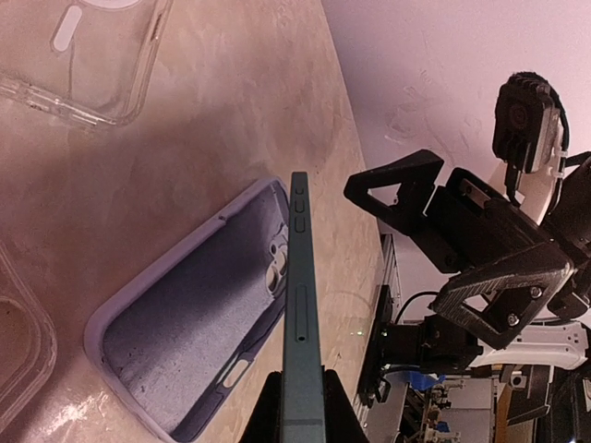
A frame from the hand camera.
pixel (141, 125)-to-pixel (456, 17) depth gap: 23 cm
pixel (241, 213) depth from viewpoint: 18 cm
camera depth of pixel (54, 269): 8 cm
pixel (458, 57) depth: 38 cm
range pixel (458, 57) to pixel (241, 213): 40 cm
